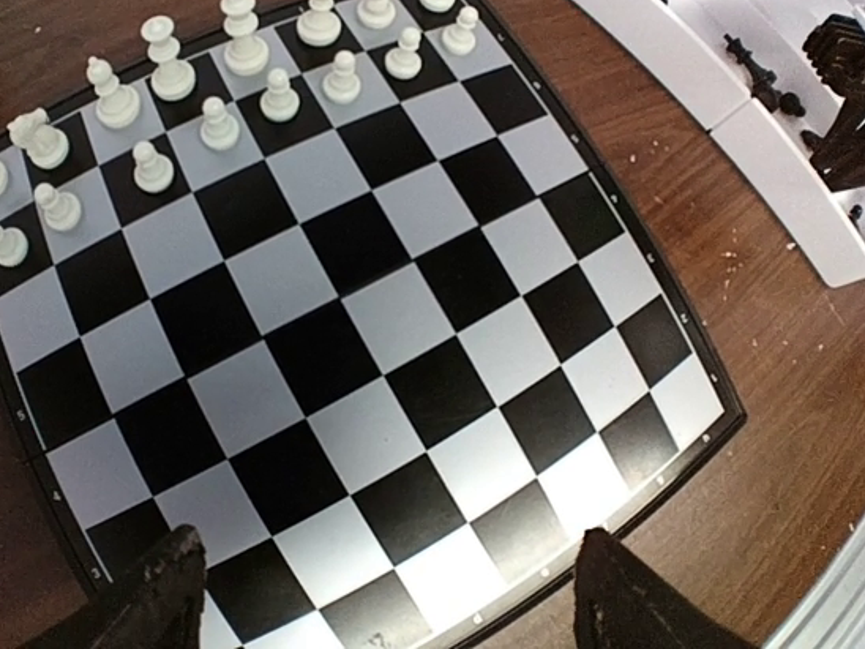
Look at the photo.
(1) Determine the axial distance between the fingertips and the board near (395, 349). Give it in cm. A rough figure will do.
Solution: 10cm.
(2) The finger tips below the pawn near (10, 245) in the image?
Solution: Yes.
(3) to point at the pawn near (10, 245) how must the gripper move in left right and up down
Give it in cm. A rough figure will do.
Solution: Left by 15cm and up by 3cm.
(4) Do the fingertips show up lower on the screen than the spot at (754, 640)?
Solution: No.
